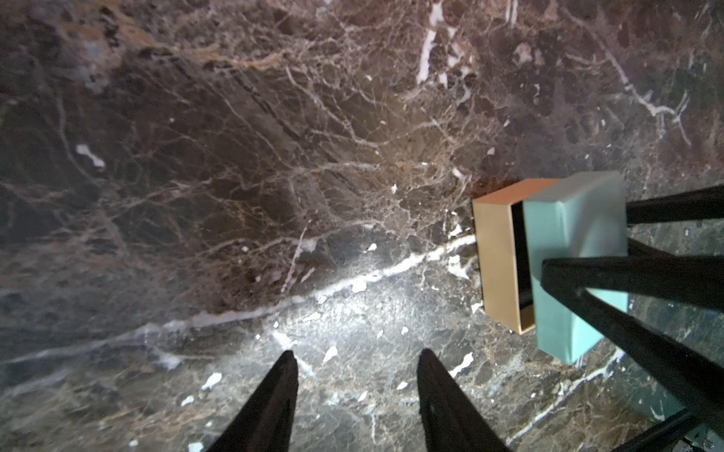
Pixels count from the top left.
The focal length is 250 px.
sideways and vertical correction to aim the gripper at the box located at column 499, row 208, in centimetres?
=> Roughly 8.0 centimeters to the right and 3.0 centimeters up.
How far must the jaws travel forward to reach the level of the box located at column 499, row 208, in centimetres?
=> That'd be 6.6 centimeters.
